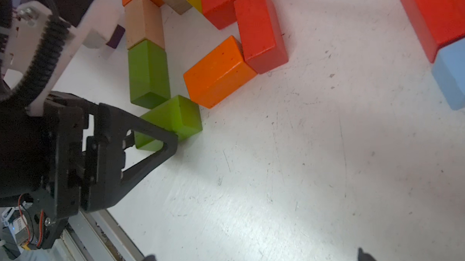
Q1. The orange wooden brick at pixel [222, 72]: how long (inches)?
A1. 2.4

Q2. The green brick at pixel [147, 56] — depth (inches)?
A2. 10.9

